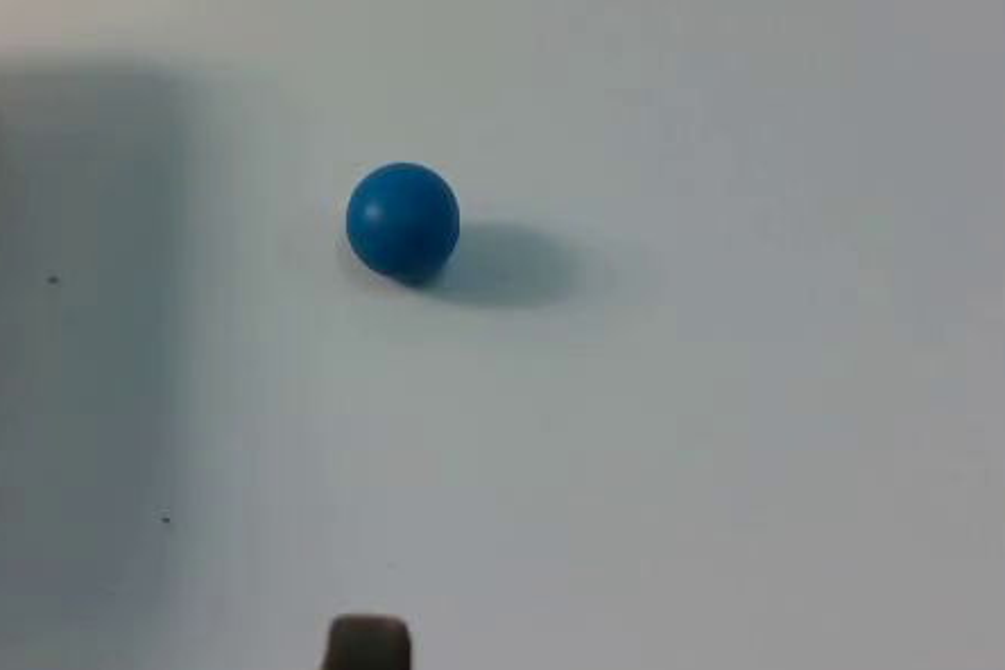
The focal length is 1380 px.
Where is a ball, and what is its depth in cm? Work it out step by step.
Pixel: (404, 222)
Endpoints: (347, 203), (459, 241)
Apparent size = √((459 − 347)² + (241 − 203)²) = 118 px
Real size ≈ 4.3 cm
Distance = focal length × real size ÷ apparent size = 1380 × 4.3 ÷ 118 = 50.3 cm
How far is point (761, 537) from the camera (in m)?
0.45
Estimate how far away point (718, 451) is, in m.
0.47
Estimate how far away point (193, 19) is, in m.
0.64
